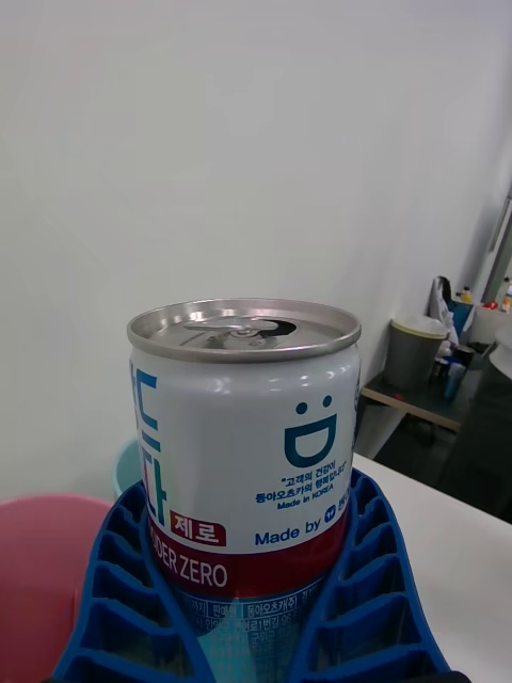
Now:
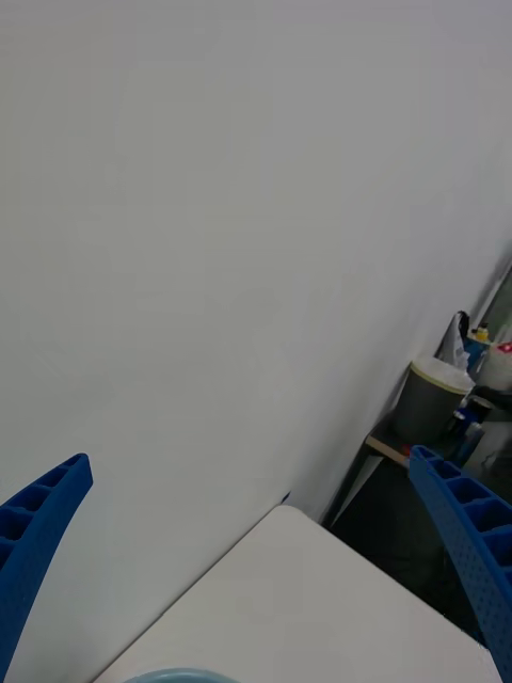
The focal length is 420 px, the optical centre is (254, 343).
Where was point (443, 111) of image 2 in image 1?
[334, 106]
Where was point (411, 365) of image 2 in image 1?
[391, 322]
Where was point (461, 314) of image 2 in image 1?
[441, 279]
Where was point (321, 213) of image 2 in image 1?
[249, 181]
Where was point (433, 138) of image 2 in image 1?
[332, 125]
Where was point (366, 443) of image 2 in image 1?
[362, 394]
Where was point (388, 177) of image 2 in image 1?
[299, 155]
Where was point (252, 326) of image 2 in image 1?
[216, 255]
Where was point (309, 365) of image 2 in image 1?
[272, 296]
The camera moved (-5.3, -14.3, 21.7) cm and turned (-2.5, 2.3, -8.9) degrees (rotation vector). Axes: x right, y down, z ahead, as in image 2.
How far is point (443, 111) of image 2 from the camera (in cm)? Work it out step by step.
Match in image 1: (334, 106)
Lens distortion: small
Corrected for the turn = (334, 106) rotated by (2.5, -2.3, 8.9) degrees = (356, 98)
Parallax in x = 356 - 443 = -87 px
Pixels from centre = 356 - 254 = 102 px
Depth = (focal length * move right - pixels from centre * move ahead) / parallax = (420 * (-5.3) - 102 * 21.7) / (-87) = (-2226 - 2213.4) / (-87) = -4439.4 / (-87) = 51.0 cm
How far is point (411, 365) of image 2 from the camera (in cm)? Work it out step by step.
Match in image 1: (391, 322)
Lens distortion: small
Corrected for the turn = (391, 322) rotated by (2.5, -2.3, 8.9) degrees = (376, 324)
Parallax in y = 324 - 365 = -41 px
Pixels from centre = 324 - 343 = -19 px
Depth = (focal length * move down - pixels from centre * move ahead) / parallax = (420 * (-14.3) - (-19) * 21.7) / (-41) = (-6006 - (-412.3)) / (-41) = -5593.7 / (-41) = 136.4 cm
